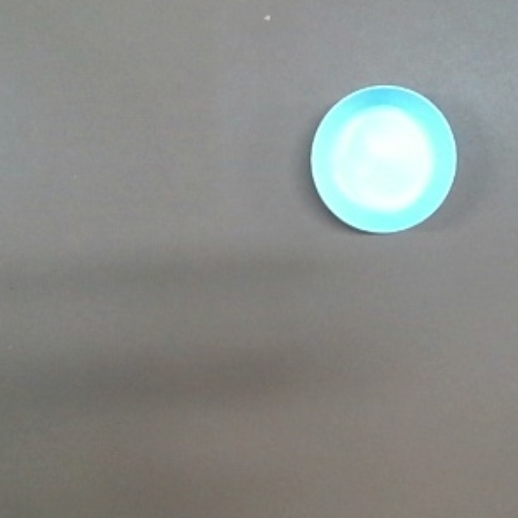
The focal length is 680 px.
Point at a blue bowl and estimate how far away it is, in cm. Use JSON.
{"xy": [382, 161], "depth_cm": 59.4}
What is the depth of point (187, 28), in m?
0.58
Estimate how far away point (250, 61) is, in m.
0.59
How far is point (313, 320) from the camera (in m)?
0.63
